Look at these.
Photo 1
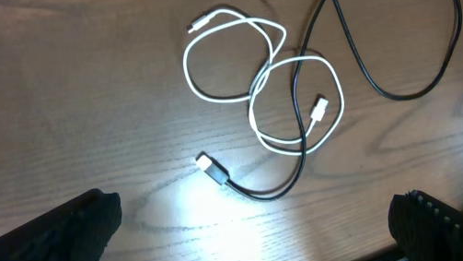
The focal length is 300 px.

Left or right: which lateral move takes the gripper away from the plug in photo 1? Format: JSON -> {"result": "left"}
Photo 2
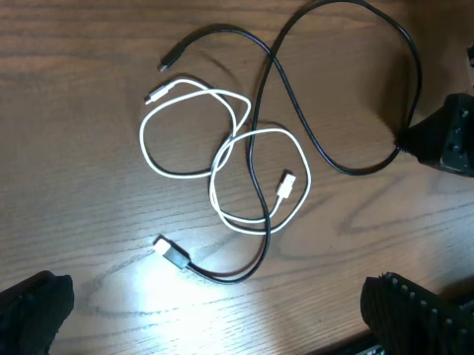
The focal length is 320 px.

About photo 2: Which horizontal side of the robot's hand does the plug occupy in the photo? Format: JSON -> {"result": "left"}
